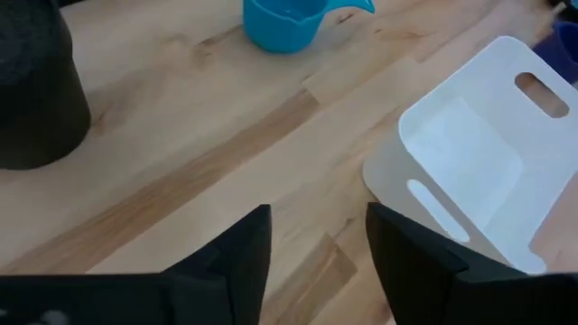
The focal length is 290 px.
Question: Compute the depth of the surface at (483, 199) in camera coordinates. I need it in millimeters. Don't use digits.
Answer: Three hundred ten millimetres

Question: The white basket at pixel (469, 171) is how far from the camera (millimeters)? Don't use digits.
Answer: Three hundred twenty-one millimetres

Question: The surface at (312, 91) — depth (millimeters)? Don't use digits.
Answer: Three hundred twenty-five millimetres

